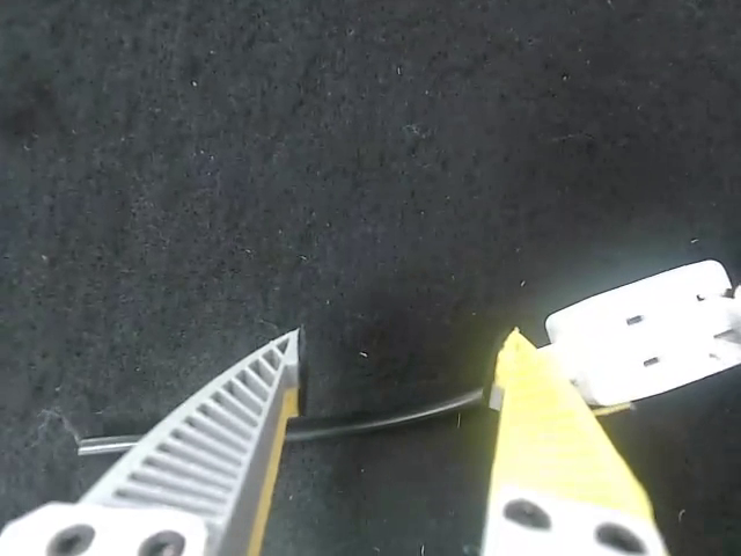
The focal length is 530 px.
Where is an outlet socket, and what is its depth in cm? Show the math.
Position in the image: (644, 337)
Edges: (633, 283), (669, 390)
Size in the image = sqrt((669 - 633)^2 + (390 - 283)^2) = 113 px
Actual size: about 2.9 cm
Distance = focal length * actual size / size in the image = 530 * 2.9 / 113 = 13.6 cm
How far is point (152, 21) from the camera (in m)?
0.158
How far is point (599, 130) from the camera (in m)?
0.163
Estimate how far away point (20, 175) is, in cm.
15.1
